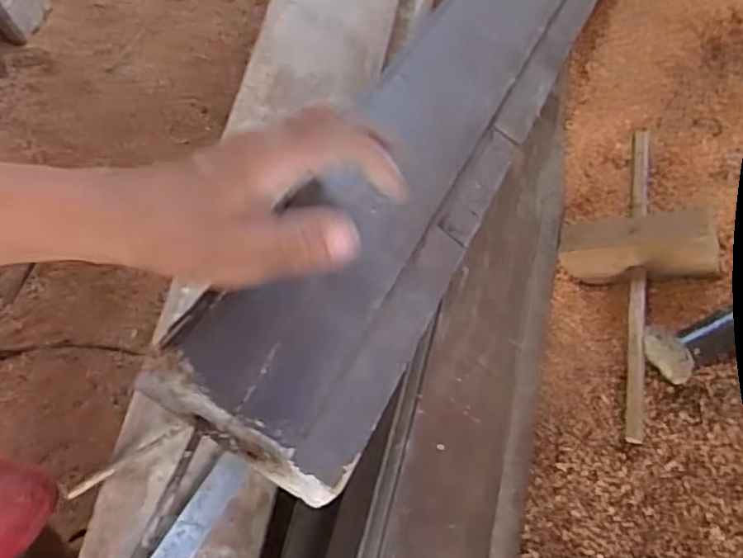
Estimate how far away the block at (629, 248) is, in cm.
58.4
